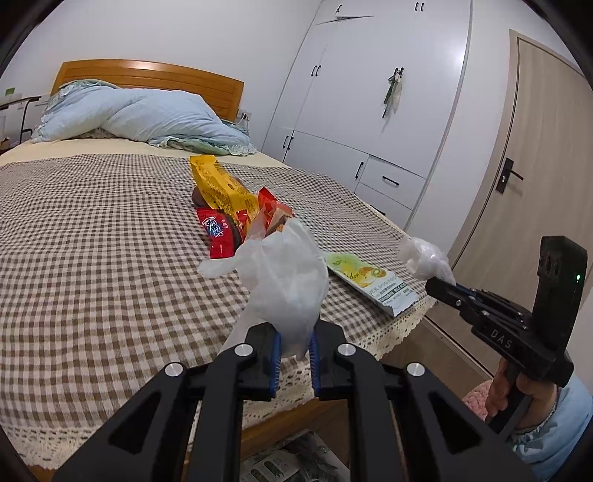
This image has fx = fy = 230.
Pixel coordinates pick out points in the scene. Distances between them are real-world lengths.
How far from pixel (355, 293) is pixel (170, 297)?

Pixel (170, 297) and pixel (355, 293) are 256 mm apart.

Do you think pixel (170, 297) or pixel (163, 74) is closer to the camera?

Looking at pixel (170, 297) and pixel (163, 74), what sits nearer the lens is pixel (170, 297).

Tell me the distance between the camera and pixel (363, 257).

In this image, the depth of pixel (363, 257) is roughly 475 mm.

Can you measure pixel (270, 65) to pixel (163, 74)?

Between pixel (270, 65) and pixel (163, 74), the distance is 1065 mm.

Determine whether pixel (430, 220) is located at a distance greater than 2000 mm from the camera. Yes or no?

no

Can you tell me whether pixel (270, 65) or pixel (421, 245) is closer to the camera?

Between pixel (270, 65) and pixel (421, 245), the lens is nearest to pixel (421, 245).

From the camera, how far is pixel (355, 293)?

The depth at pixel (355, 293) is 336 mm.

